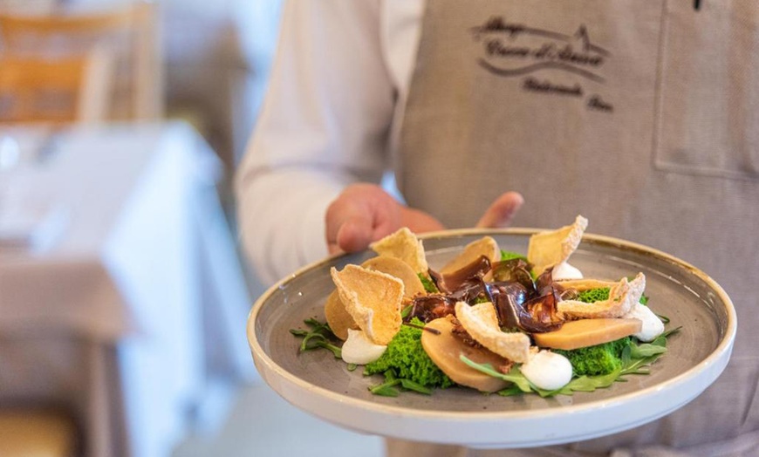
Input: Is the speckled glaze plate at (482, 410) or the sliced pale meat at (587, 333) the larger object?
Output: speckled glaze plate
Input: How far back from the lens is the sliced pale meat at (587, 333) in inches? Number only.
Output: 28
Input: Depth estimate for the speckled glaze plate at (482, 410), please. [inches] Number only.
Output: 26
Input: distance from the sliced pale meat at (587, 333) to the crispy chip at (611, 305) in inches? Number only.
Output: 1
